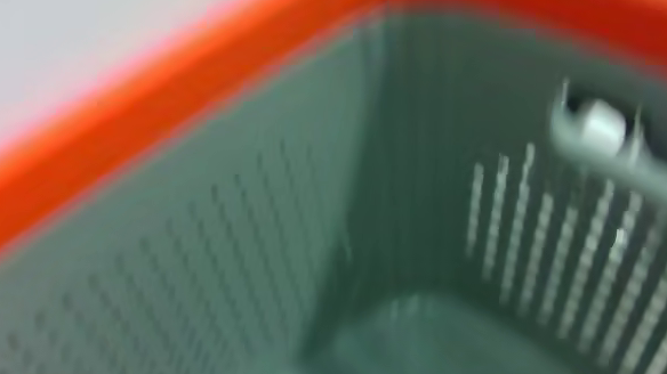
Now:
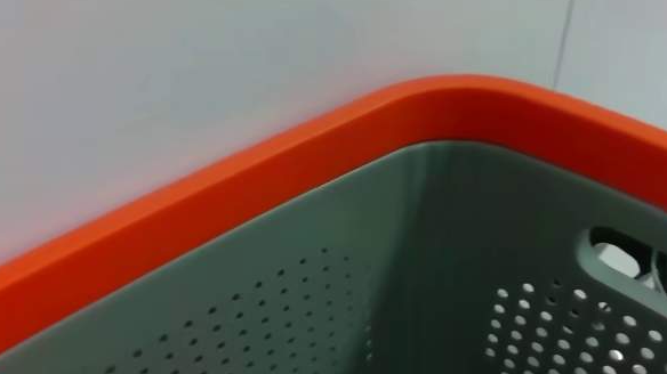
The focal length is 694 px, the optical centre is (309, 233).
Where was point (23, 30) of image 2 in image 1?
out of view
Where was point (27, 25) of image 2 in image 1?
out of view
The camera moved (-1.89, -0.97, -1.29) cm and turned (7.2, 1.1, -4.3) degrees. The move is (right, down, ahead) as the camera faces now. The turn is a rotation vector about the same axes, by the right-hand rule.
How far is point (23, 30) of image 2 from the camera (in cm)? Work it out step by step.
In image 1: out of view, so can't triangulate
Depth ≈ 16.2 cm
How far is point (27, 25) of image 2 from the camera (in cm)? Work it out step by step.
In image 1: out of view, so can't triangulate
Depth ≈ 16.2 cm
